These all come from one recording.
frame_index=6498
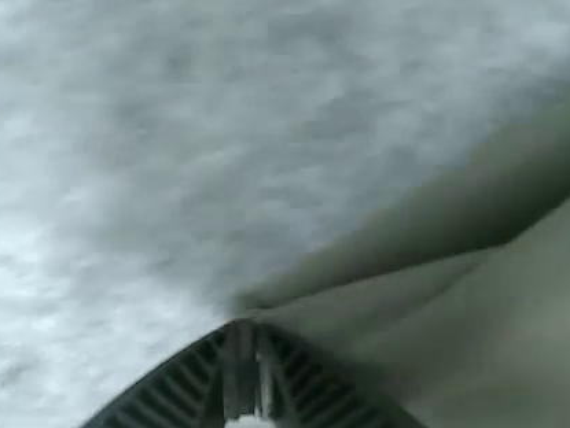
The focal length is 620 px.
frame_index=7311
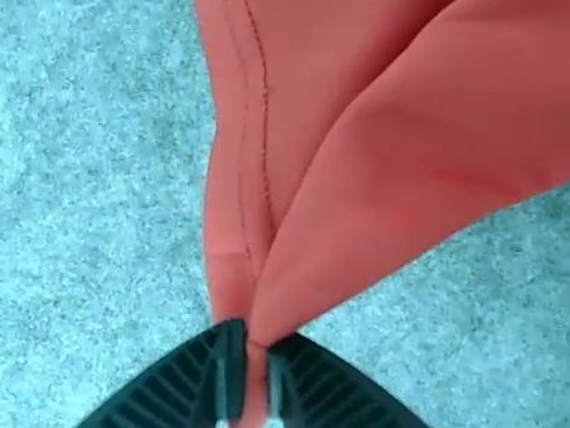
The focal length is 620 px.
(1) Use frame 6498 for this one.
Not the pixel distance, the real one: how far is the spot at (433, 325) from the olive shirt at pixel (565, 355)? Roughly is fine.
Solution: 3 cm
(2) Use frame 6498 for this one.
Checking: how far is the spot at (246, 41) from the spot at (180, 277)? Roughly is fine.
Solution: 5 cm
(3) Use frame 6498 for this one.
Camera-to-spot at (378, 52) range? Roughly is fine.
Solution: 11 cm
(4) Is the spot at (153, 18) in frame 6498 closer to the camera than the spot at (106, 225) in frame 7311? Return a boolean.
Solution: true
